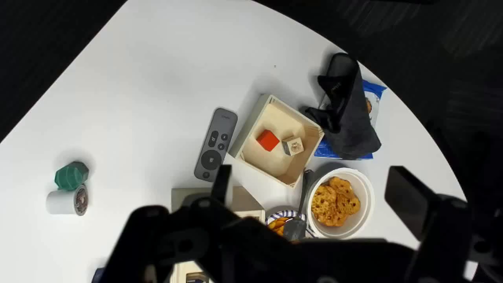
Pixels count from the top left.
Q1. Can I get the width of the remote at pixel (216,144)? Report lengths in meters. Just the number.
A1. 0.045

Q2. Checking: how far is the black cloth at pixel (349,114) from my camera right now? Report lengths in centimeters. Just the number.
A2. 55.6

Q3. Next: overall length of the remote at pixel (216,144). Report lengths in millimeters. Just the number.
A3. 141

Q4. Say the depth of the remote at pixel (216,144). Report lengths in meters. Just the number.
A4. 0.549

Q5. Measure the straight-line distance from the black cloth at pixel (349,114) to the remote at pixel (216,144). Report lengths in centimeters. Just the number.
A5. 26.2

